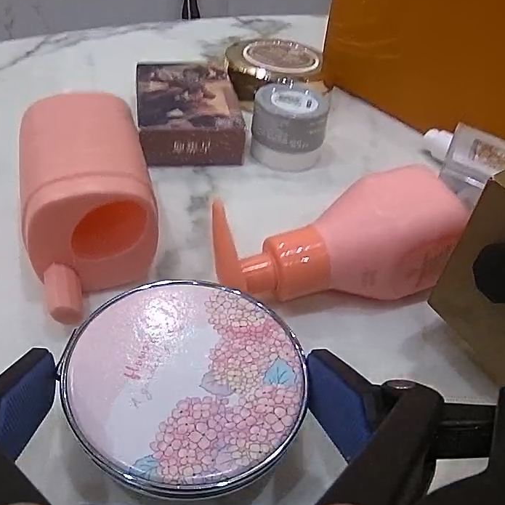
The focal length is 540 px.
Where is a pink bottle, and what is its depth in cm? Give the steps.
Position in the image: (87, 195)
Edge pixels: (21, 220), (152, 187)
Size in pixels = sqrt((152 - 21)**2 + (220 - 187)**2) = 135 px
Real size ~ 4.9 cm
Depth = focal length * real size / size in pixels = 540 * 4.9 / 135 = 19.6 cm
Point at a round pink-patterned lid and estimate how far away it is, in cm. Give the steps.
Position in the image: (184, 382)
Edge pixels: (61, 389), (306, 389)
Size in pixels = 306 - 61 = 245 px
Real size ~ 6.5 cm
Depth = focal length * real size / size in pixels = 540 * 6.5 / 245 = 14.3 cm
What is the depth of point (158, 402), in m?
0.14
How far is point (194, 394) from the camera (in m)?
0.14
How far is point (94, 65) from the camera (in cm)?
39.3
